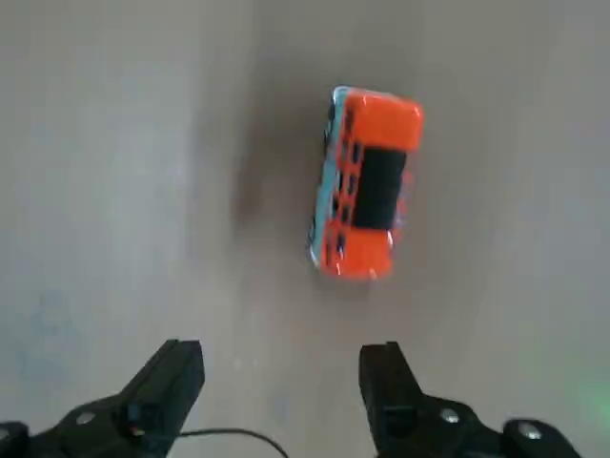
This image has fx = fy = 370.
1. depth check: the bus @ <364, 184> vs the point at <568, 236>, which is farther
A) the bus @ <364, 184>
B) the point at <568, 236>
B
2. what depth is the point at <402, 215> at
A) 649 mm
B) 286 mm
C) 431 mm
B
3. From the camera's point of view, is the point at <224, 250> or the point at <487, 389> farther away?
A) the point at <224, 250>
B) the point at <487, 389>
B
